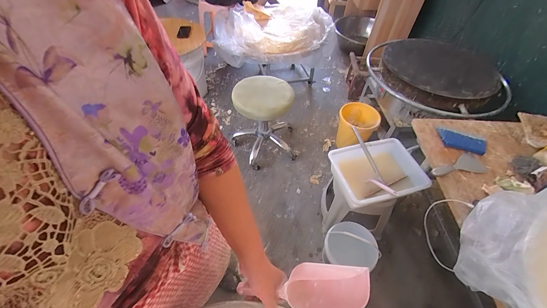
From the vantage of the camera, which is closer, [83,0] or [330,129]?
[83,0]

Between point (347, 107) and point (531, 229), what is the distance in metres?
1.10

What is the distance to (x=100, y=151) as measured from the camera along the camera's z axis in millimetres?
176

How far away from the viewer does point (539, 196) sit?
2.120 feet

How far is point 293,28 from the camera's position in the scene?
1823 millimetres

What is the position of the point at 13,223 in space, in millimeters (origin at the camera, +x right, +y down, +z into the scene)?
(-153, 41, 144)

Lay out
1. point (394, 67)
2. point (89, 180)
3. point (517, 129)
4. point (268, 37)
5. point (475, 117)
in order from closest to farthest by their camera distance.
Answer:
point (89, 180) → point (517, 129) → point (475, 117) → point (394, 67) → point (268, 37)

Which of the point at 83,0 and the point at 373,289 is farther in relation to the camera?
the point at 373,289

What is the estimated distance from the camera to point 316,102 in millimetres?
2009

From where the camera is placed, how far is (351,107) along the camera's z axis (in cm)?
153.4

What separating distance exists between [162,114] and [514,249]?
74.8 cm

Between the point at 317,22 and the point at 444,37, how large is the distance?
937 millimetres

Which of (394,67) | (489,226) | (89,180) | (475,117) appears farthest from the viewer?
(394,67)

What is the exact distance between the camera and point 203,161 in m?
0.37

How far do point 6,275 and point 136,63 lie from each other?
166mm

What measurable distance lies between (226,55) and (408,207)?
5.141ft

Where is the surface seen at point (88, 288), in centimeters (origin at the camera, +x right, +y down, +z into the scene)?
(-16.0, 11.6, 21.1)

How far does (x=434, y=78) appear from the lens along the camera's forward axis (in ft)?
3.75

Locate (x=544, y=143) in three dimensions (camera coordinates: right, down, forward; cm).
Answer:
(95.7, -3.7, 86.3)

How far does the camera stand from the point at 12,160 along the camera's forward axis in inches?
5.82

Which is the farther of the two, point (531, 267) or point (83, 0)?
point (531, 267)

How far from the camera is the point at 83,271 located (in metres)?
0.21

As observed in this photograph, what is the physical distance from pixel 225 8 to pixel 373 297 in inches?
88.33
